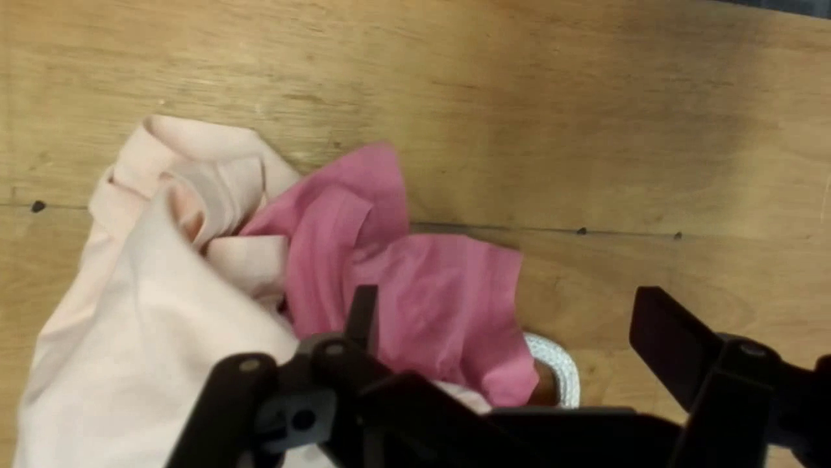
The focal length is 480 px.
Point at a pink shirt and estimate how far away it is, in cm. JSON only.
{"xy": [421, 292], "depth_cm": 25.6}
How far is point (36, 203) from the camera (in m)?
0.228
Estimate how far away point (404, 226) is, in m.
0.265
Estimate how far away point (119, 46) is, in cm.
22.6
